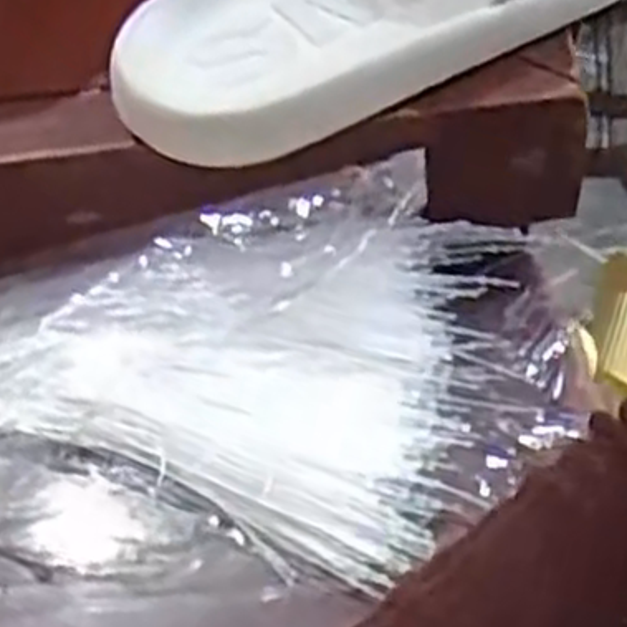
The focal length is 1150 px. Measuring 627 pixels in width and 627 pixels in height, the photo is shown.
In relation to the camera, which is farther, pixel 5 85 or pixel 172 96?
pixel 5 85

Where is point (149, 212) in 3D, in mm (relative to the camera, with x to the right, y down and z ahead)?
(-59, -36, 419)

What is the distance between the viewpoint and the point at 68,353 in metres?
0.419

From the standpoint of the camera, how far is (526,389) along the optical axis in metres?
0.399

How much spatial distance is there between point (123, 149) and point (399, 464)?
145 mm

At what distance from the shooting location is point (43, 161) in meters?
0.409

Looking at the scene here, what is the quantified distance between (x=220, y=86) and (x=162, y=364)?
9.9 cm

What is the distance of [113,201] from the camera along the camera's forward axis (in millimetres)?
420

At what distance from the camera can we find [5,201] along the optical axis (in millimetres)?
424

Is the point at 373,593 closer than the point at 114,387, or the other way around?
the point at 373,593

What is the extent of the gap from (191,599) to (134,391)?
7.6 centimetres

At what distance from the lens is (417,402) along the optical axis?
1.304 feet

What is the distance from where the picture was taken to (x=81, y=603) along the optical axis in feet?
1.255

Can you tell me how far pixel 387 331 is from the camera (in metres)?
0.401

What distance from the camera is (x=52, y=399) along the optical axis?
0.415m

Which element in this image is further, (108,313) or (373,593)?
(108,313)

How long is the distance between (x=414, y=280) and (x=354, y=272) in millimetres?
22

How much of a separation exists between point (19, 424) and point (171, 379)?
5.6 cm

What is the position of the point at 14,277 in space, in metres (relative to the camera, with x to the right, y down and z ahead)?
(-0.109, -0.014, 0.431)

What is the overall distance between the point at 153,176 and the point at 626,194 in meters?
1.101

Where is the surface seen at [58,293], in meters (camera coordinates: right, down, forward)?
(-0.092, -0.007, 0.426)
